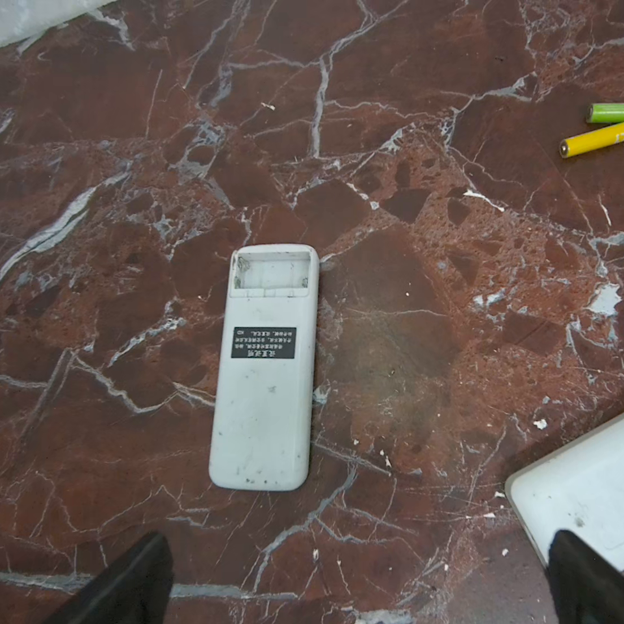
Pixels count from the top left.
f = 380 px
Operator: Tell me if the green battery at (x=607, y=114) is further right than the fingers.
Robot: Yes.
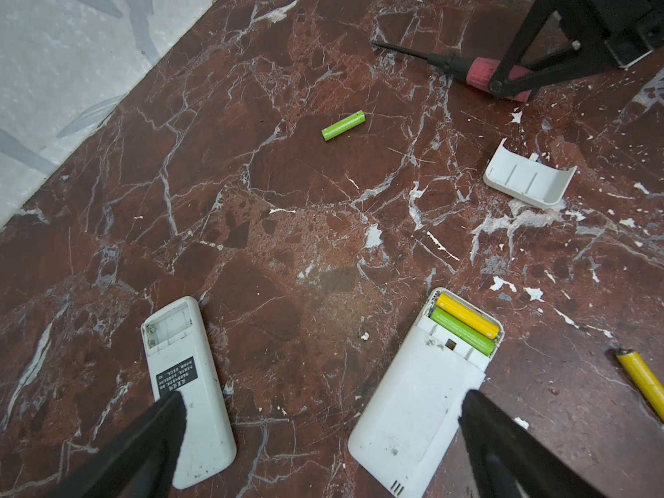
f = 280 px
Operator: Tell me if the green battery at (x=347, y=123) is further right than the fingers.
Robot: Yes.
